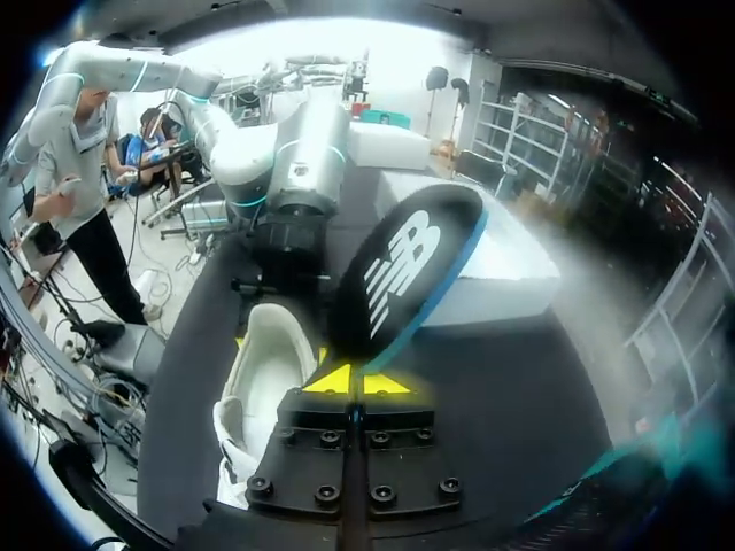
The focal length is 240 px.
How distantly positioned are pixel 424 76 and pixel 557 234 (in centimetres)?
339.8

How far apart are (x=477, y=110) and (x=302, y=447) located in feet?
16.990

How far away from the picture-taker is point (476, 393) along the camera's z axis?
267mm

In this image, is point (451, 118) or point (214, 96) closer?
point (214, 96)

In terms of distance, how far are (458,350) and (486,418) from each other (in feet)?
0.356

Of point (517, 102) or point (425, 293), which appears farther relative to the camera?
point (517, 102)

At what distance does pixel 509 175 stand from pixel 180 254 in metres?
4.099

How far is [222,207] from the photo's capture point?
1.590 metres

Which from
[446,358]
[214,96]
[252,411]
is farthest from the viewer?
[214,96]

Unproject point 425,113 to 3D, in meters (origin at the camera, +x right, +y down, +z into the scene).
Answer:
(1.183, -3.001, 3.529)

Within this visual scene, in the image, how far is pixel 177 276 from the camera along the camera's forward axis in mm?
1418

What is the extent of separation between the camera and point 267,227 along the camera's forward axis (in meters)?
0.224

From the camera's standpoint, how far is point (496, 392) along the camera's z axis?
0.267m

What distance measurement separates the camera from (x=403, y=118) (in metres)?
1.397

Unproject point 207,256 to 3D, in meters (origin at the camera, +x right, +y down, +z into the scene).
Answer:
(-1.170, -0.170, 1.589)

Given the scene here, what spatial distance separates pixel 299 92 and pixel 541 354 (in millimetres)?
4320

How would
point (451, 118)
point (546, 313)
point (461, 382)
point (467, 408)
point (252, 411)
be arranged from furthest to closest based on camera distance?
point (451, 118) > point (546, 313) > point (461, 382) > point (467, 408) > point (252, 411)

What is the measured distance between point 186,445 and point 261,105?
390.5 cm

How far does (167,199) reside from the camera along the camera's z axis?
235.9 centimetres

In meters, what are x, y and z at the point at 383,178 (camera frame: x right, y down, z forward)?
(0.054, -0.238, 0.540)

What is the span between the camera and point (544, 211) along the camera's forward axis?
7.837 ft

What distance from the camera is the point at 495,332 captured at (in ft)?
1.126

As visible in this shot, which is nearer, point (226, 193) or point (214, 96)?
point (226, 193)
